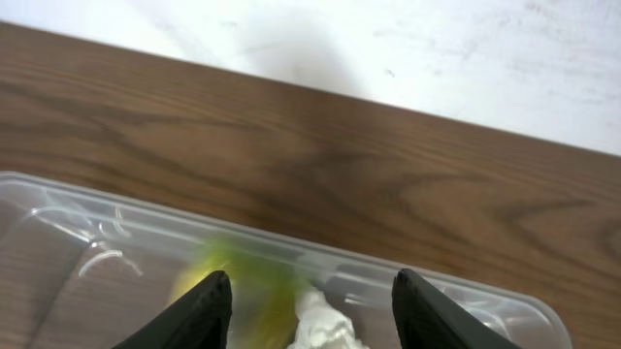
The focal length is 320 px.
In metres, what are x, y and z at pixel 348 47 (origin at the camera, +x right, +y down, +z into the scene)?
(0.033, -0.117, 0.289)

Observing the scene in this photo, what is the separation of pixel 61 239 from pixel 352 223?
228 millimetres

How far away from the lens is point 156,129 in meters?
0.303

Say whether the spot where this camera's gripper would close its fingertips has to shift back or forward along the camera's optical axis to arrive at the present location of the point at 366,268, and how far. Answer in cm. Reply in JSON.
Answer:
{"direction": "forward", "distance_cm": 7.8}

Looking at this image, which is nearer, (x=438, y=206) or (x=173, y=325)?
(x=173, y=325)

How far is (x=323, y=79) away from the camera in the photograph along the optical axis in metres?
0.331

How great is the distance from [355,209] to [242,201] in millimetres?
102

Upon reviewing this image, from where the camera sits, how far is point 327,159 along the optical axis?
30.7cm

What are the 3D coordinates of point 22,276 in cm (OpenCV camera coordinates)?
(-21.2, 7.4, 22.8)

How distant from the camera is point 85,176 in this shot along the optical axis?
27.4cm

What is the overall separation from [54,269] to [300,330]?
0.188 meters

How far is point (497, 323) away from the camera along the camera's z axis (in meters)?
0.179

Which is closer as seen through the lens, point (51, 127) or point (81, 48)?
point (51, 127)

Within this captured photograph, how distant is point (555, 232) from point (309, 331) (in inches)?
9.92

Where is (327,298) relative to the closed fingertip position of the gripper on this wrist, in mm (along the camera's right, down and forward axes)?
(13, 62, 149)

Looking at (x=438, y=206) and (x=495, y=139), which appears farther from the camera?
(x=495, y=139)

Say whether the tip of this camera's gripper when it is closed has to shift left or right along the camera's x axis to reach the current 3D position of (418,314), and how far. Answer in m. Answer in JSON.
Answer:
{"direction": "right", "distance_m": 0.026}

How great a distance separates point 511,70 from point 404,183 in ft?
0.446

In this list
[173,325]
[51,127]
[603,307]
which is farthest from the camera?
[51,127]

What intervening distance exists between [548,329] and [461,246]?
0.121m

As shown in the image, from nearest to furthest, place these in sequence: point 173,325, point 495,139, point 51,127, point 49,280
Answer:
1. point 173,325
2. point 49,280
3. point 51,127
4. point 495,139

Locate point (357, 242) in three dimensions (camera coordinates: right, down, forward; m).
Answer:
(0.039, 0.058, 0.272)

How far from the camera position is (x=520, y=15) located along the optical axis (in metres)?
0.232

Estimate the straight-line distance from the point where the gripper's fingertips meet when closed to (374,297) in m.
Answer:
0.172

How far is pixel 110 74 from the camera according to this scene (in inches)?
12.93

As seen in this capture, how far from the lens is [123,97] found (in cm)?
31.7

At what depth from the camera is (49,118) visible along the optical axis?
11.69 inches
